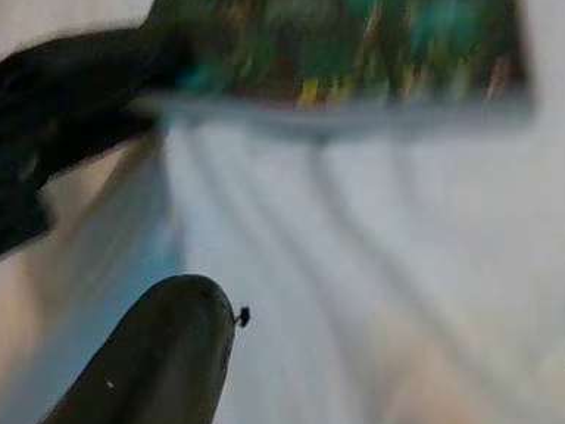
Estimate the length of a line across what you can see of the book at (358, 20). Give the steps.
True span ≈ 13.2 cm
Opposite edges: (156, 20), (518, 20)
Span in pixels = 518 − 156 = 362 px
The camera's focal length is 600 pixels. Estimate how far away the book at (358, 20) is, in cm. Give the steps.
Depth = focal length × true span ÷ span in pixels = 600 × 13.2 ÷ 362 = 21.9 cm
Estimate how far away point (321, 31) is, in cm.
22.2
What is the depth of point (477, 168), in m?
0.189
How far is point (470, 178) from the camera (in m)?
0.188
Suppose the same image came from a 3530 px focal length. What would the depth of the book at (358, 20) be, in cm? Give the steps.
Depth = focal length × true span ÷ span in pixels = 3530 × 13.2 ÷ 362 = 128.7 cm
